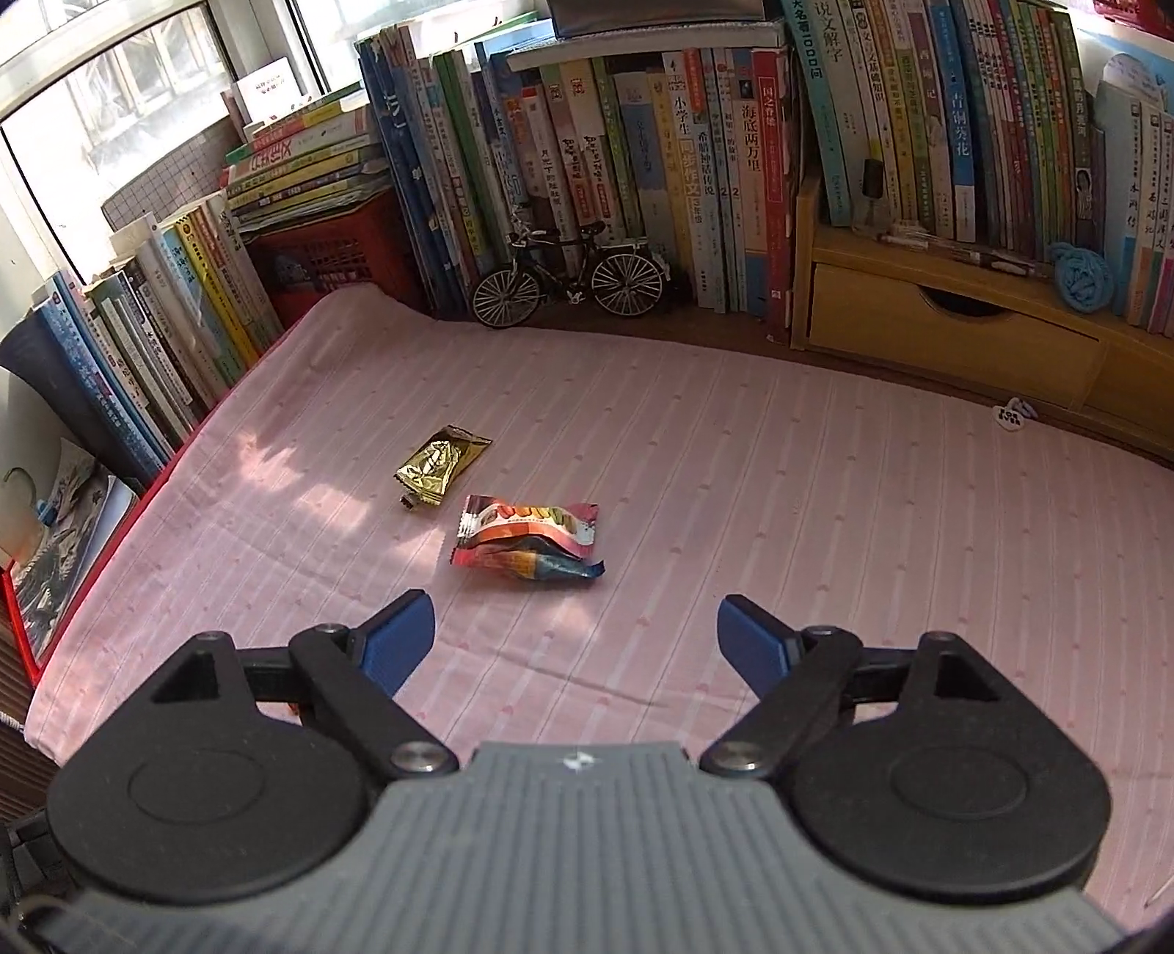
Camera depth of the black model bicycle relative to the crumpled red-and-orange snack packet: farther.
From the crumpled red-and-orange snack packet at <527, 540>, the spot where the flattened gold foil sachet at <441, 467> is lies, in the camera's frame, 66 millimetres left, 41 millimetres up and 65 millimetres forward.
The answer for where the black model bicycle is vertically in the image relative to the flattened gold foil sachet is up.
